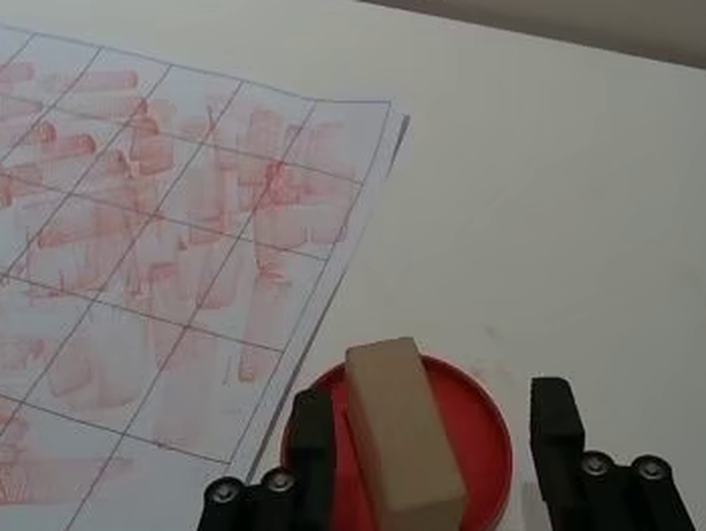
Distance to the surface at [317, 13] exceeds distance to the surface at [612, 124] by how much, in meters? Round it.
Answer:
0.05
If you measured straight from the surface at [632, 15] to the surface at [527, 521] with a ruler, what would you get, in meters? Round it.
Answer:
0.22
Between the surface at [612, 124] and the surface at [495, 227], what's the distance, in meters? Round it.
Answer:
0.07
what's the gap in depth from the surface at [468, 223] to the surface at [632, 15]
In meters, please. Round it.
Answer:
0.05
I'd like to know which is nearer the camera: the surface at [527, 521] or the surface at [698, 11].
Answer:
surface at [527, 521]
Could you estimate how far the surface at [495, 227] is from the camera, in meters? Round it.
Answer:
0.28
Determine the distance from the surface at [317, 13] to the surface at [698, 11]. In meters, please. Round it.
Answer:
0.16
